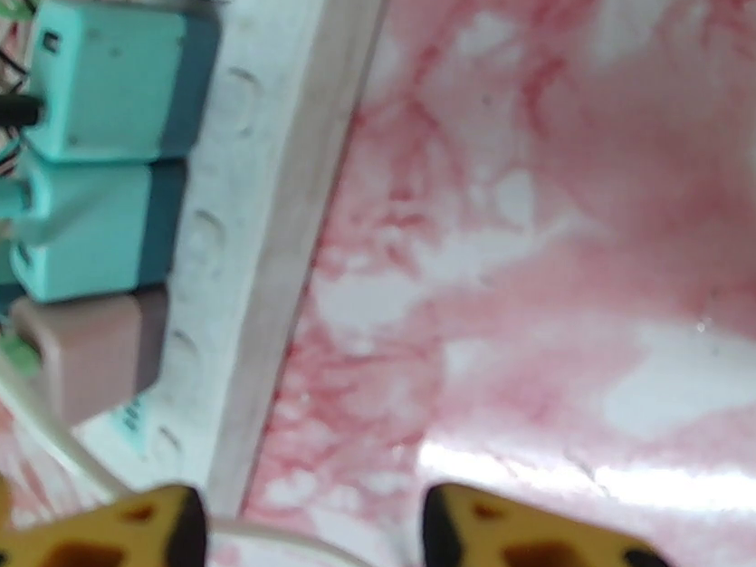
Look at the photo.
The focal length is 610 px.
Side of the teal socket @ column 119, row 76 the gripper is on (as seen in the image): right
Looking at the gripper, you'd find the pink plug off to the left in this shot.
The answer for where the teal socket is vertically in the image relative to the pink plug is up.
